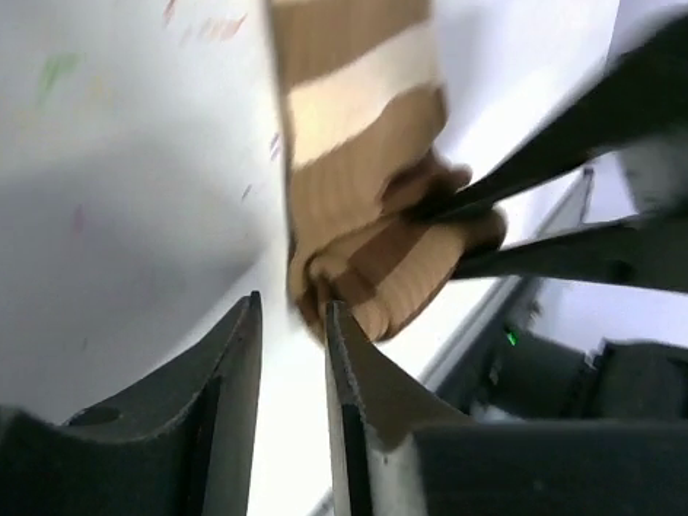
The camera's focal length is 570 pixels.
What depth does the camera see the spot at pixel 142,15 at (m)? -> Approximately 0.112 m
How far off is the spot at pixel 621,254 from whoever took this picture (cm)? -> Approximately 15.8 cm
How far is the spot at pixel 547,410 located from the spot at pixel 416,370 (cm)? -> Approximately 11.9 cm
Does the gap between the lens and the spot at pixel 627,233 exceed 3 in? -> Yes
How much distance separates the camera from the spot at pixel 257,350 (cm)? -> Approximately 15.6 cm
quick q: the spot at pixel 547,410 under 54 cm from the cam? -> Yes
